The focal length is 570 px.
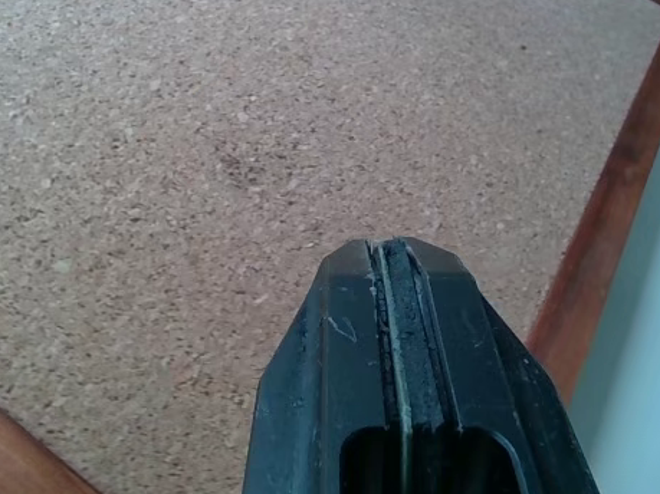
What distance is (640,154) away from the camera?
0.240 m

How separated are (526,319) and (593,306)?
0.088ft

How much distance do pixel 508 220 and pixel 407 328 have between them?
0.472 feet

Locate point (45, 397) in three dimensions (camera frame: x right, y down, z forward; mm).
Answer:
(-68, 36, 137)

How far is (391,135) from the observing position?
0.695ft

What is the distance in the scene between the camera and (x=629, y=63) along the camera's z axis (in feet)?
0.906

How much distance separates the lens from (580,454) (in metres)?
0.061

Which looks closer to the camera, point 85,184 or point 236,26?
point 85,184

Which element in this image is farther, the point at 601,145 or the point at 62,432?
the point at 601,145

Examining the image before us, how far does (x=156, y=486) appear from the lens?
5.23 inches

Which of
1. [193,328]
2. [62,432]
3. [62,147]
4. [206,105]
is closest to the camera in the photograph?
[62,432]

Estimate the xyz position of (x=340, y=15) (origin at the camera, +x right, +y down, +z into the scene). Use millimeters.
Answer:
(4, -102, 243)

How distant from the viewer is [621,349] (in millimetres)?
189

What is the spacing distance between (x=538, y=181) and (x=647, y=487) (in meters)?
0.109

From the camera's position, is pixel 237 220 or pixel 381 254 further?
pixel 237 220

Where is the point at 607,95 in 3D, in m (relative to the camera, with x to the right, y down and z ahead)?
(0.129, -0.071, 0.257)

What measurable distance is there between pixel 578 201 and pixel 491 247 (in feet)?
0.162

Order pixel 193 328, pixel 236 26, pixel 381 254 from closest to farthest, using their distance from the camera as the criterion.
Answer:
pixel 381 254 < pixel 193 328 < pixel 236 26

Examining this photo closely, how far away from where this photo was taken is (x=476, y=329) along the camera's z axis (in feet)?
0.227

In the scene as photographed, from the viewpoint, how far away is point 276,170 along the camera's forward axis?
0.625ft

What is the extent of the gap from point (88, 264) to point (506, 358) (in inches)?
4.92

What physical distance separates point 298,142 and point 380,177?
0.031 metres

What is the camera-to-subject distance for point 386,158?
0.672 feet
